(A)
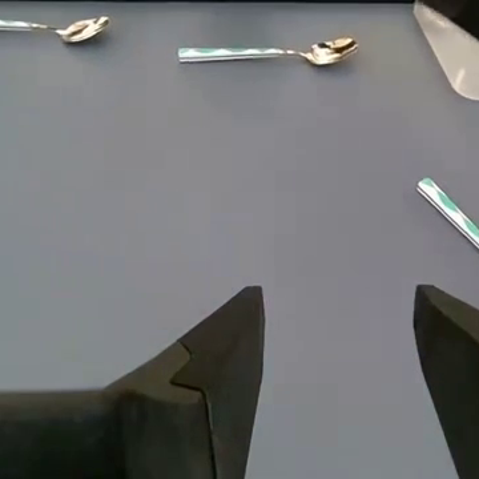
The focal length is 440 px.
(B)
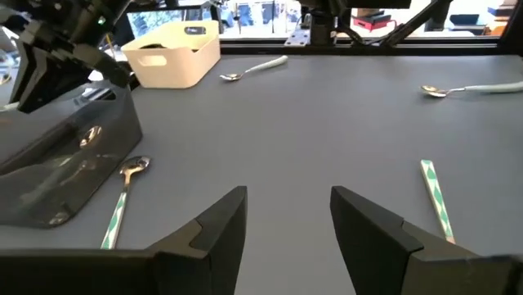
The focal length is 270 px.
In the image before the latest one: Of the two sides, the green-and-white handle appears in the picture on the right.
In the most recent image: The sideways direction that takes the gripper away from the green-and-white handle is left.
